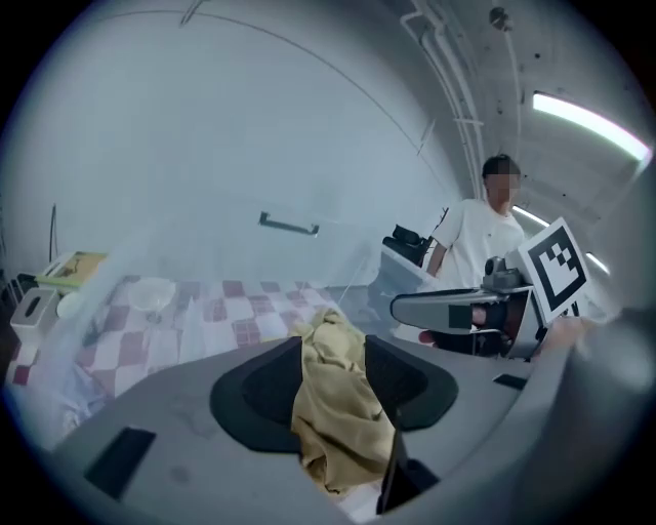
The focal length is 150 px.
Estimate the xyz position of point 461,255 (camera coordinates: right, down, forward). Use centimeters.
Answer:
(68.2, -3.2, 67.1)

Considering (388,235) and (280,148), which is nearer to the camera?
(280,148)

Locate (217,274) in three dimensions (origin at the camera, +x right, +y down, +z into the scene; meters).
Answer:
(-0.359, 0.039, 0.425)

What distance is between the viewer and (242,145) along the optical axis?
0.78 meters

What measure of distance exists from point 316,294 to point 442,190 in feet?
9.64

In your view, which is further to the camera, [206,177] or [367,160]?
[367,160]

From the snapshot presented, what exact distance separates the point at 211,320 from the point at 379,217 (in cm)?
181.2

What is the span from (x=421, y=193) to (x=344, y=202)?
4.542 feet

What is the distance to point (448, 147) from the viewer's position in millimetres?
1794

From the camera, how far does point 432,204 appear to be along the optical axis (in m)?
2.26

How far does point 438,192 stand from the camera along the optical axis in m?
2.19

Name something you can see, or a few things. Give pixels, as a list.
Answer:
- tan garment [339, 410]

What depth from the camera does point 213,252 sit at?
37.8 centimetres

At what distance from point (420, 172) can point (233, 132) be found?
2.14 meters

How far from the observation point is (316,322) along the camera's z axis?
42.9cm

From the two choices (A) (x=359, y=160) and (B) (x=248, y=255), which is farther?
(A) (x=359, y=160)

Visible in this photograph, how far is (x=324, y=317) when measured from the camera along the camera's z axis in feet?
1.39

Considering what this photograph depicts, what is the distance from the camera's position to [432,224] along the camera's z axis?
2552 mm
